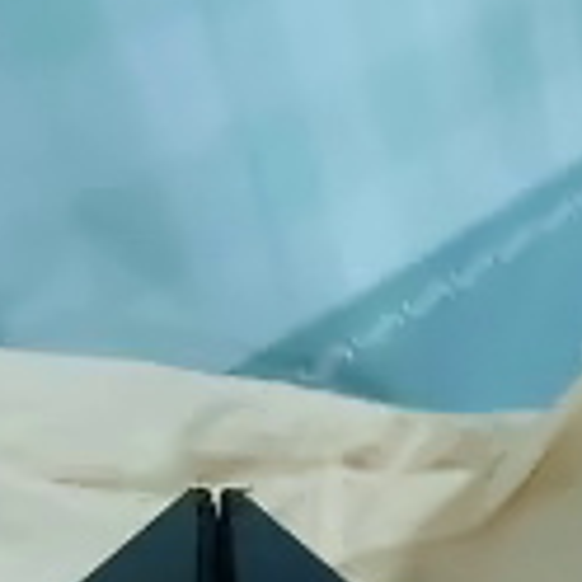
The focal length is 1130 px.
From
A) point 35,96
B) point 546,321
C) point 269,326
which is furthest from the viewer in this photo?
point 546,321

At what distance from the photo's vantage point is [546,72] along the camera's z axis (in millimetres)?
545

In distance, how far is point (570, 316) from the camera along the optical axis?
0.585 meters

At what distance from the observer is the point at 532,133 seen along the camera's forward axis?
0.543 meters

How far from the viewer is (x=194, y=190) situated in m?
0.399

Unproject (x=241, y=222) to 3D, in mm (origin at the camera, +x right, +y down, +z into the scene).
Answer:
(-18, -25, 416)

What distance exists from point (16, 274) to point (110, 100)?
0.065 metres

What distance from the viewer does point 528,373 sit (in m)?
0.563

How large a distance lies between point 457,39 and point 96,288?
21.0 cm

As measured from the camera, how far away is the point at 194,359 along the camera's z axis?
408mm

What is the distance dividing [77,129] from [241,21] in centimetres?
8.0

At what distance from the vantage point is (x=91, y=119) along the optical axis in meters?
0.364

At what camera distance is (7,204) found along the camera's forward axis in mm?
346

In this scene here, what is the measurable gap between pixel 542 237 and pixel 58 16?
29.1cm

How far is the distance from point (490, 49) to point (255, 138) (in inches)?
5.81

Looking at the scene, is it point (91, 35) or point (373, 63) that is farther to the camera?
point (373, 63)

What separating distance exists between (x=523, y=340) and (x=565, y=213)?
68mm

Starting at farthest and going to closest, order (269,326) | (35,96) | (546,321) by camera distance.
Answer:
1. (546,321)
2. (269,326)
3. (35,96)

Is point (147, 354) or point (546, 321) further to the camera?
point (546, 321)

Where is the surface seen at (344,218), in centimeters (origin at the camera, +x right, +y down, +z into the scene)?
(2.1, -2.9, 45.6)

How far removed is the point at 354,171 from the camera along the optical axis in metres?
0.457

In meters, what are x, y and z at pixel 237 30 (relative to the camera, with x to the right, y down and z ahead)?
(-0.019, -0.092, 0.403)

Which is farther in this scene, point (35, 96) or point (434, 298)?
point (434, 298)
